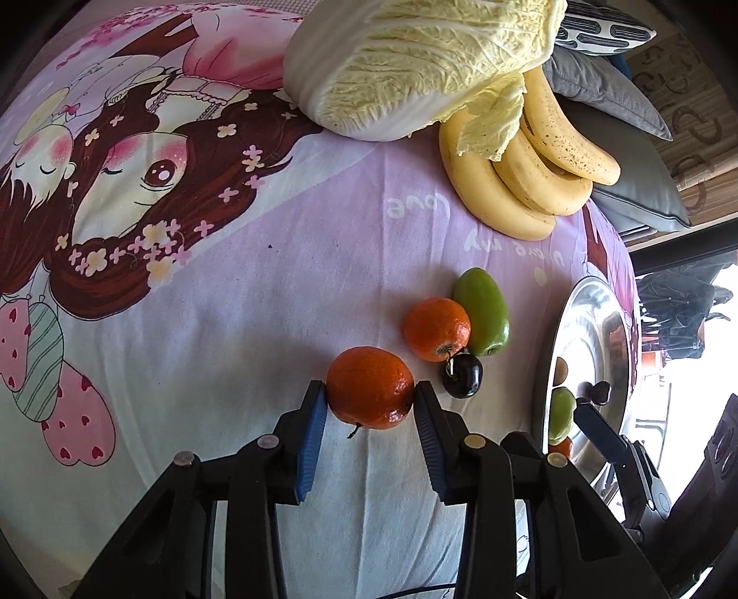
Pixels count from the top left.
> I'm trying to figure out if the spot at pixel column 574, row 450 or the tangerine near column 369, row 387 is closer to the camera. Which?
the tangerine near column 369, row 387
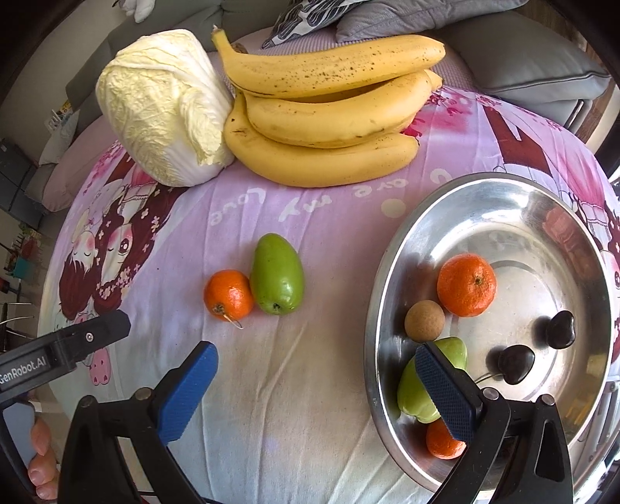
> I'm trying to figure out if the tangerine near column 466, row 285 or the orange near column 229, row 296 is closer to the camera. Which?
the tangerine
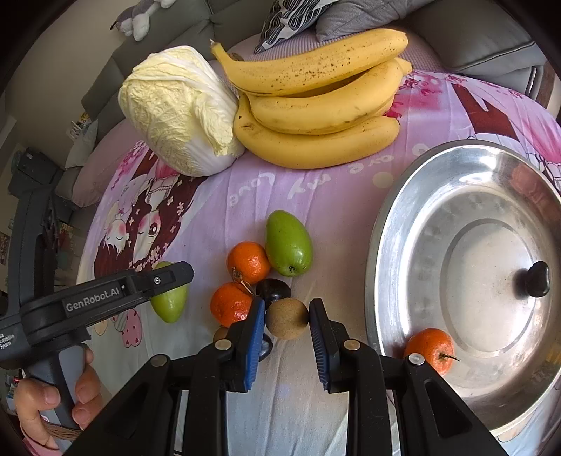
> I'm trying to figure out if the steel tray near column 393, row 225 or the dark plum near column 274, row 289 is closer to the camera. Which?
the steel tray
